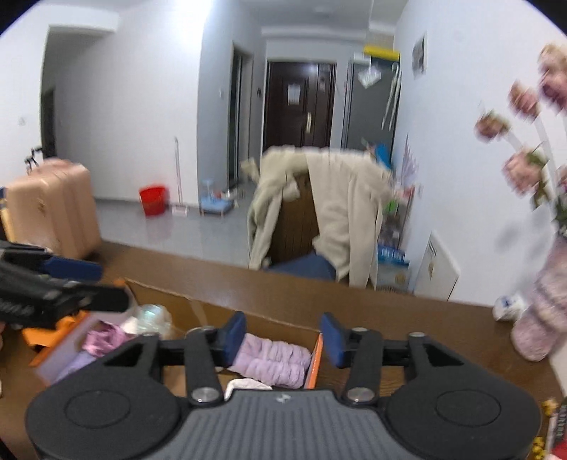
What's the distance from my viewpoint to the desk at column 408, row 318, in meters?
0.44

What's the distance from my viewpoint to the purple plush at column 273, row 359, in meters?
0.31

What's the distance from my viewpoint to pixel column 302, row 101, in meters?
3.82

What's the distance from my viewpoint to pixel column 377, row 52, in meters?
2.02

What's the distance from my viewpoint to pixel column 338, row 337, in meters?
0.10

